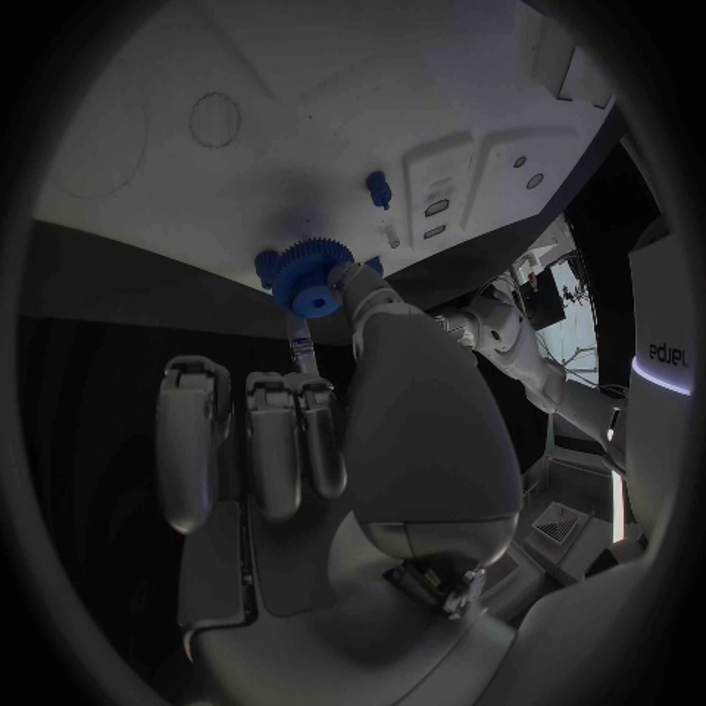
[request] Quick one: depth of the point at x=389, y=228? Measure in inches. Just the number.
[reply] 6.9
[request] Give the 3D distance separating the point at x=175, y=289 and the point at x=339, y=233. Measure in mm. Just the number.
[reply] 154
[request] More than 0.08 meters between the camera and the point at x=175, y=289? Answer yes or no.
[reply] Yes
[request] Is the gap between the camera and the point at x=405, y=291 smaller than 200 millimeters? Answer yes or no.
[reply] No
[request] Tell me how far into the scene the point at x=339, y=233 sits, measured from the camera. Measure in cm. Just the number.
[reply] 16.2
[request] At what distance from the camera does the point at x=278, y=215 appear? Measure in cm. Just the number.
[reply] 12.0
